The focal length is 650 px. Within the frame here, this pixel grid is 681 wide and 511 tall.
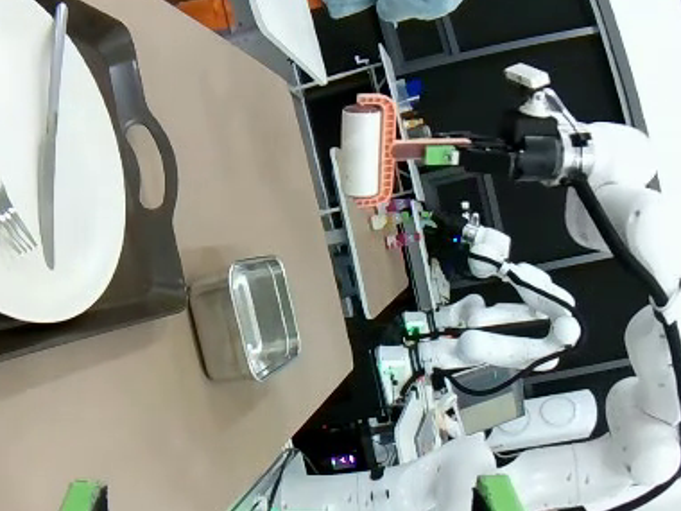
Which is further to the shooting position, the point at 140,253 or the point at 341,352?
the point at 341,352

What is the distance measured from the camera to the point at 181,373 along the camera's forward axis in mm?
603

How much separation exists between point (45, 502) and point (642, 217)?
72.5 centimetres

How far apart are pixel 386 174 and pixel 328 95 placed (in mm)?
4658

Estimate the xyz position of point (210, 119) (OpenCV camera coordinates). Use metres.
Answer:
(-0.166, -0.179, 0.827)

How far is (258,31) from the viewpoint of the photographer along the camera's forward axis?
4.206ft

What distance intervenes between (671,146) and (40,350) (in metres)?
4.80

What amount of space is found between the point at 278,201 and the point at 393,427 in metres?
1.38

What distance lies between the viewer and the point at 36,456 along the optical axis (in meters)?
0.38

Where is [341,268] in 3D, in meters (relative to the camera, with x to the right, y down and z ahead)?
(0.004, 0.040, 2.130)

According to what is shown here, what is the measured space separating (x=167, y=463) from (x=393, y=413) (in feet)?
5.73

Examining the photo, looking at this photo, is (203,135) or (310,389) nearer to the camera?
(203,135)

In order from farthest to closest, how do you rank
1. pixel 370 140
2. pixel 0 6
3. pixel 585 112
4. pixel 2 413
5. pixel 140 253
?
pixel 585 112 → pixel 370 140 → pixel 140 253 → pixel 0 6 → pixel 2 413

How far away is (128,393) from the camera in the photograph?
0.51 meters

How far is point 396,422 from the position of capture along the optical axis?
2241 mm

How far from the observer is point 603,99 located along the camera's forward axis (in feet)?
15.40

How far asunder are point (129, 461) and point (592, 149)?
666mm

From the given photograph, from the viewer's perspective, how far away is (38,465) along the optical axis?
381mm

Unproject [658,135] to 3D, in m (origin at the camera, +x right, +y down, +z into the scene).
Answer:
(2.324, -0.905, 4.343)

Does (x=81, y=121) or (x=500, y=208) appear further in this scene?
(x=500, y=208)

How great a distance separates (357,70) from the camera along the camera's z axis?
4939 millimetres

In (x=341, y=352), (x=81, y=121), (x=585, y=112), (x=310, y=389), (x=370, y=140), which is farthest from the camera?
(x=585, y=112)

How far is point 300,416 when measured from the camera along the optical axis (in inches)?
35.36
